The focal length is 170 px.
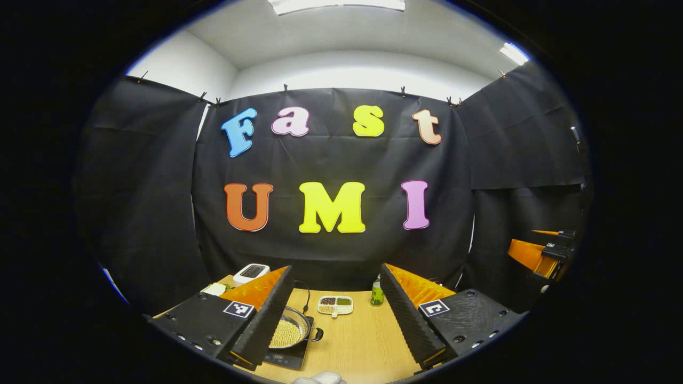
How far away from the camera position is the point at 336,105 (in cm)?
90.4

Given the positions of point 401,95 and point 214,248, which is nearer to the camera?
point 214,248

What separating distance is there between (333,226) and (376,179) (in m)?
0.370

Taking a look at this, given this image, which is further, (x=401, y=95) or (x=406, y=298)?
(x=401, y=95)

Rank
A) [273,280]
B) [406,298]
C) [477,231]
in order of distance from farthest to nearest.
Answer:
[477,231] > [273,280] > [406,298]

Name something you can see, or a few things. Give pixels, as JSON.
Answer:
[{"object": "cooktop", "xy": [285, 356]}, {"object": "pot", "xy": [291, 328]}]

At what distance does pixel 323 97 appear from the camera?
2.961ft

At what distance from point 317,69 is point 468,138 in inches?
50.56

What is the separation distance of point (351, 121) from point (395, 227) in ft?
2.372

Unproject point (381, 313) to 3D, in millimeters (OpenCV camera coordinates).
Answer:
(173, 572, 543)

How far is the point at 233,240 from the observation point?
832 millimetres

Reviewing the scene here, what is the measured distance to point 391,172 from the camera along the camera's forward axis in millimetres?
907

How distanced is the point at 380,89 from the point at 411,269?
1367 mm

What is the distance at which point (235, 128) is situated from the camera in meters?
0.860

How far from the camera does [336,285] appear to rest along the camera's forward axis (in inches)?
33.41

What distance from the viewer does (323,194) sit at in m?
0.890

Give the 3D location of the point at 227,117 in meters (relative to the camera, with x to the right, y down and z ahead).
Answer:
(-0.764, -0.597, 0.855)

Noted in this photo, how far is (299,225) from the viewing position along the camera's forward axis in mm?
872
